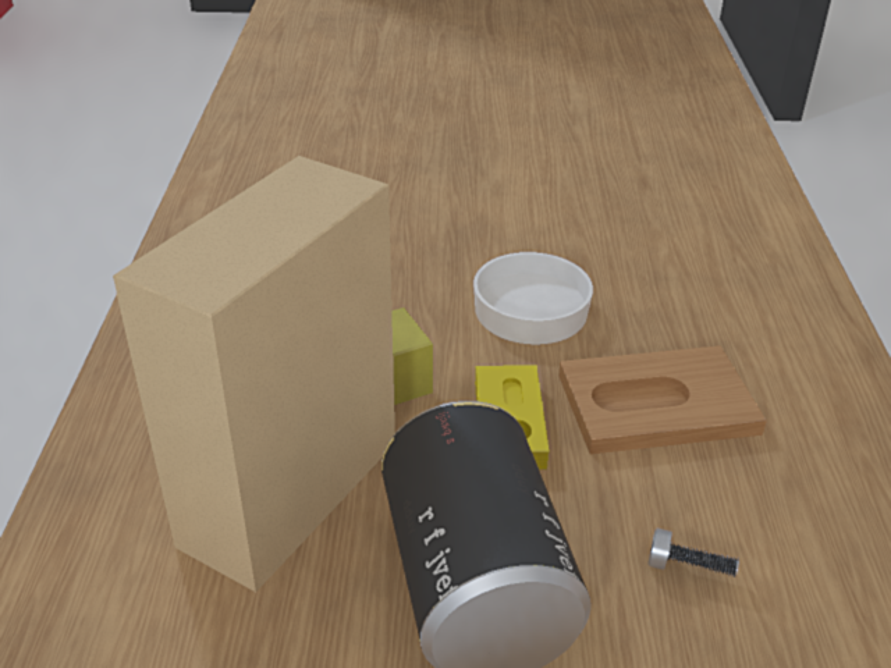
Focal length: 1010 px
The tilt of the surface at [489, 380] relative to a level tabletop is 0°.
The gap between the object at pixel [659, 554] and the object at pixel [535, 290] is 167 mm.
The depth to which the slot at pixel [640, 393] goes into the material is 8 mm.
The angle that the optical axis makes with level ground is 38°.
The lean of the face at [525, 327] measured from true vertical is 3°.
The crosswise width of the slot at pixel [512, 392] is 11 mm.
